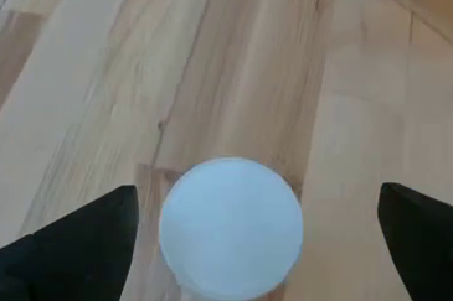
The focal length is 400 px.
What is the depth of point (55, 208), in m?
0.206
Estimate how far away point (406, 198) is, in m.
0.093
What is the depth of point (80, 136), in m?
0.223
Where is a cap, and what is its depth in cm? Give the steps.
Position in the image: (231, 231)
Edge pixels: (159, 231), (302, 231)
Apparent span = 302 − 159 = 143 px
Real span ≈ 4.5 cm
Depth = focal length × real span ÷ apparent span = 400 × 4.5 ÷ 143 = 12.6 cm
